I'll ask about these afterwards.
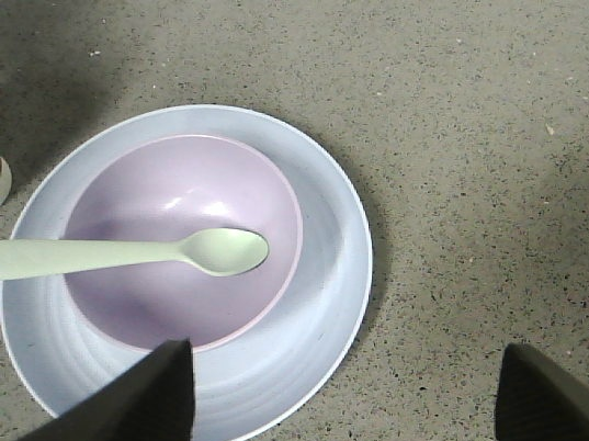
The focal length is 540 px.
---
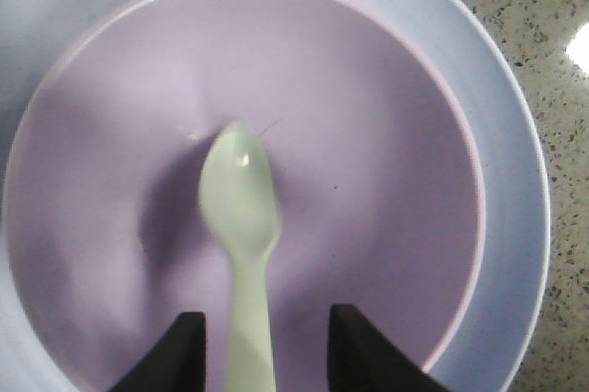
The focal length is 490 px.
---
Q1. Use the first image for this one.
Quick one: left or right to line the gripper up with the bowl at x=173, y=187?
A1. Left

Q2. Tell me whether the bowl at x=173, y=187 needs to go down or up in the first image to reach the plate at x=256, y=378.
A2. Down

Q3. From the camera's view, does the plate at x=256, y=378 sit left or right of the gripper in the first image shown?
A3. Left

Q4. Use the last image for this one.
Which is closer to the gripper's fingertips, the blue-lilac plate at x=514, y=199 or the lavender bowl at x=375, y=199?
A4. The lavender bowl

